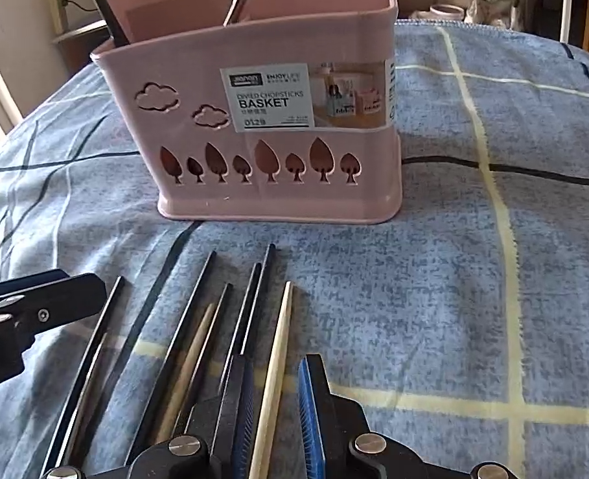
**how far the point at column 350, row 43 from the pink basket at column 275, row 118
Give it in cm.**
5.1 cm

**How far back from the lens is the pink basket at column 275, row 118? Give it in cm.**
17.8 cm

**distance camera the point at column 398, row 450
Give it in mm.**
75 mm

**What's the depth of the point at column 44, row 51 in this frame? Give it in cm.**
116.9 cm

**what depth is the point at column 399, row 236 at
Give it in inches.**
7.7 in

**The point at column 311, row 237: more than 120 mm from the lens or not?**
yes

